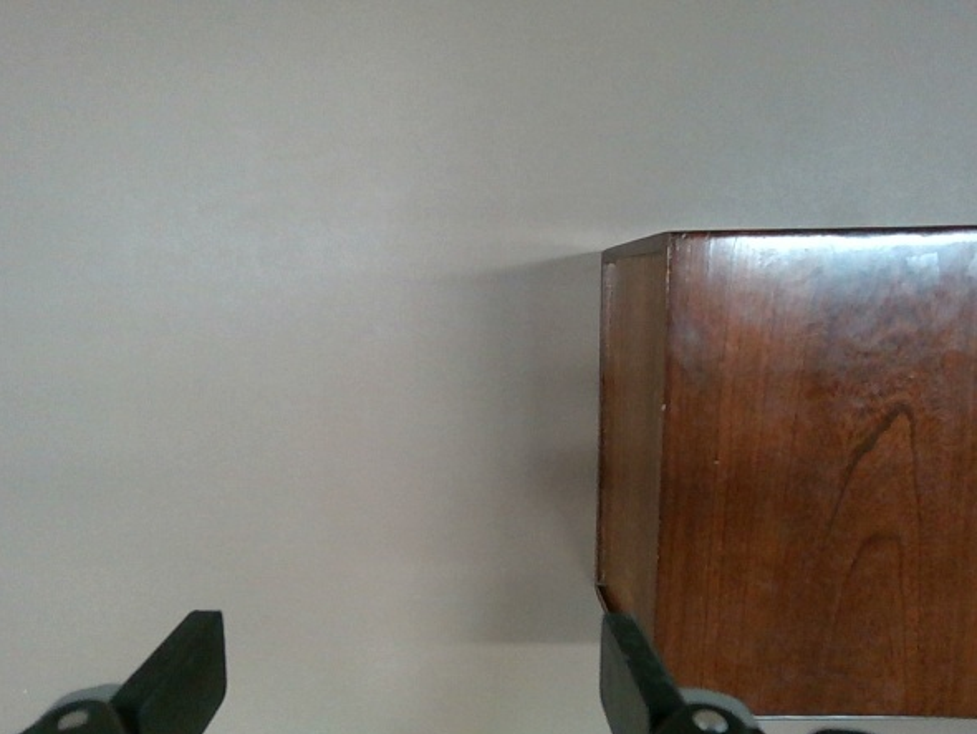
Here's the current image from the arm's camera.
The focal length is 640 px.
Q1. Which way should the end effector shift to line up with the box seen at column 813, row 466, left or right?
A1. Looks like right.

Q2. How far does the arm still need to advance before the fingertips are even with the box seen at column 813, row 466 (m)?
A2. 0.264 meters ahead.

